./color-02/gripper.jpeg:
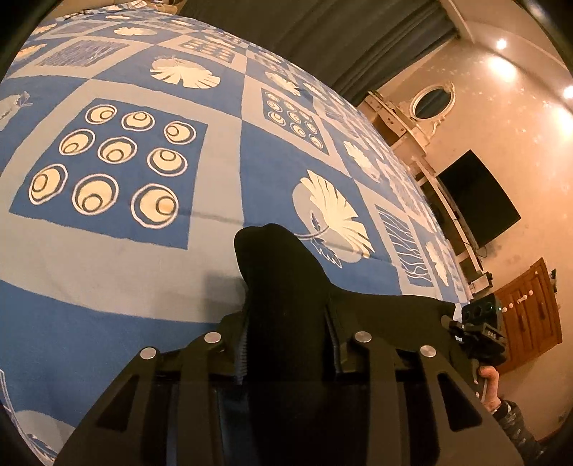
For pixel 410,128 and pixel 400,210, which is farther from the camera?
pixel 410,128

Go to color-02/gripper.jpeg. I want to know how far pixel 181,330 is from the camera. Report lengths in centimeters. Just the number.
10.1

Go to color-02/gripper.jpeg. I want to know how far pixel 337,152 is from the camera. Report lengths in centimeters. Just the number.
43.7

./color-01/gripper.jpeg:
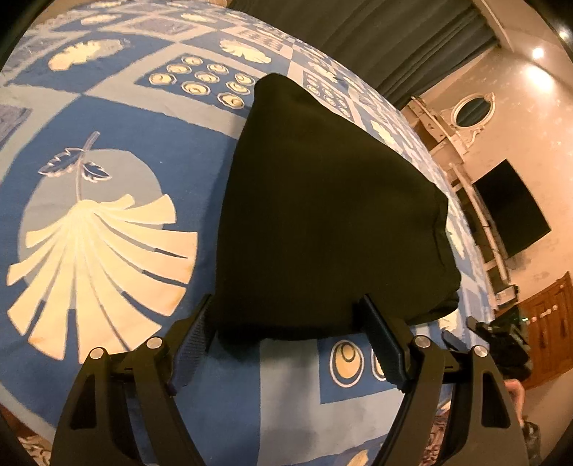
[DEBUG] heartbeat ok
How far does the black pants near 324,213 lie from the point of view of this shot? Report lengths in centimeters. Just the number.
13.9

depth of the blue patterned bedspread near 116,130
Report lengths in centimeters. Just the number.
12.2

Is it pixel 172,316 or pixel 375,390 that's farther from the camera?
pixel 375,390

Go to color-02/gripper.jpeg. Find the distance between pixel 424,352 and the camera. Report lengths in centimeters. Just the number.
6.1

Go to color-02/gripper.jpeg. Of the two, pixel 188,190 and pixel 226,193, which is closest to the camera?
pixel 188,190

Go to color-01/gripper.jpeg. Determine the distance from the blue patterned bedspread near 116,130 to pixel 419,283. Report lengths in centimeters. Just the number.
28.0

